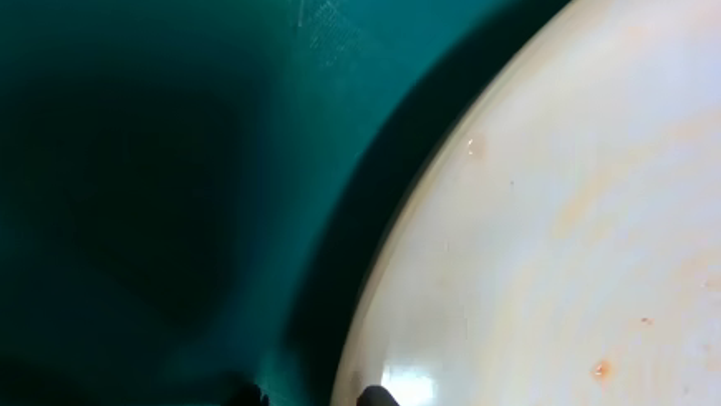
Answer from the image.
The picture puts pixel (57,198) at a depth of 8.0 cm.
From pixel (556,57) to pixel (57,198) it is 8.8 cm.
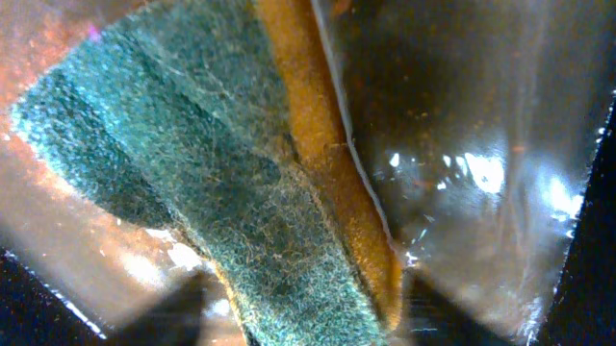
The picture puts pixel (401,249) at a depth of 9.6 cm.
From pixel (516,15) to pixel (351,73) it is 3.4 cm.
